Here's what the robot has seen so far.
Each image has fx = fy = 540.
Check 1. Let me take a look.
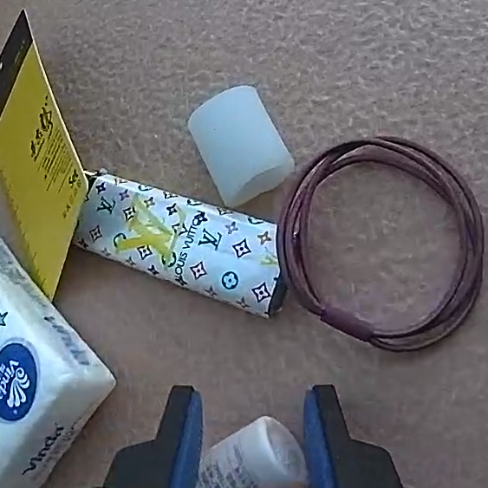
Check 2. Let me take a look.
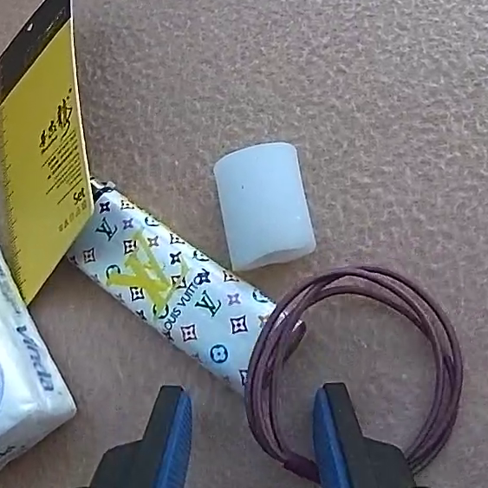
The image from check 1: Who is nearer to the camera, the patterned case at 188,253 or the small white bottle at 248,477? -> small white bottle
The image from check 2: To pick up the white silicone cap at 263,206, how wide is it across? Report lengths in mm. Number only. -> 21
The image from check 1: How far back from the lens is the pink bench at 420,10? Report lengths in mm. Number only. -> 139
